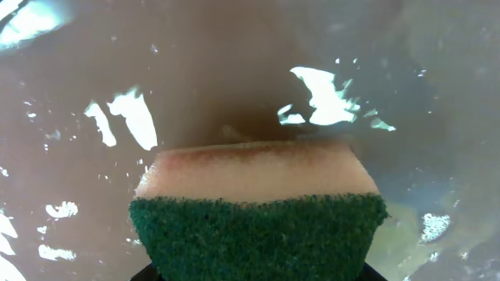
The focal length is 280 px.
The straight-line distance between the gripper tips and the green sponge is 3 cm.
